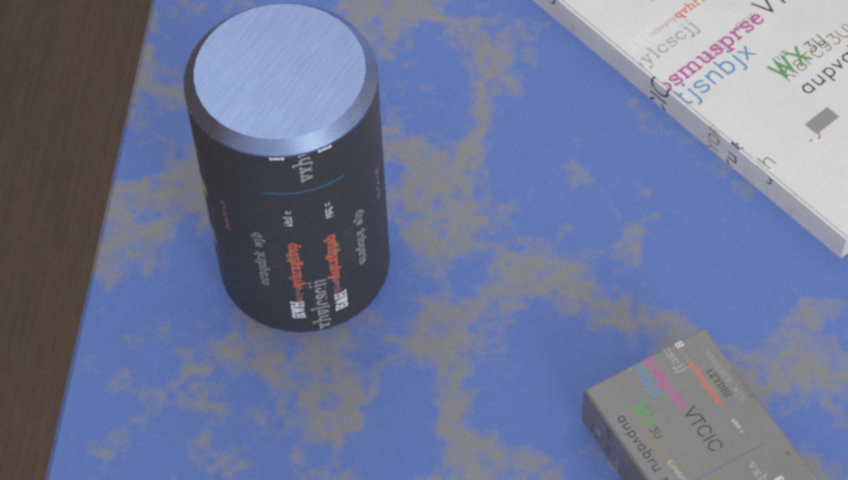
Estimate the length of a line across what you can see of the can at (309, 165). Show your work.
True size ≈ 6.4 cm
Endpoints: (200, 173), (383, 161)
Apparent size = √((383 - 200)² + (173 - 161)²) = 183 px
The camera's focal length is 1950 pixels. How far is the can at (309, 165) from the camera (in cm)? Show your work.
Depth = focal length × true size / apparent size = 1950 × 6.4 / 183 = 68.2 cm
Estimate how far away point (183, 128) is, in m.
0.799
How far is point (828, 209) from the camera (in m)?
0.753
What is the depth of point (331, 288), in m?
0.718
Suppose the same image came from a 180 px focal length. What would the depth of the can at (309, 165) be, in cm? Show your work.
Depth = focal length × true size / apparent size = 180 × 6.4 / 183 = 6.3 cm
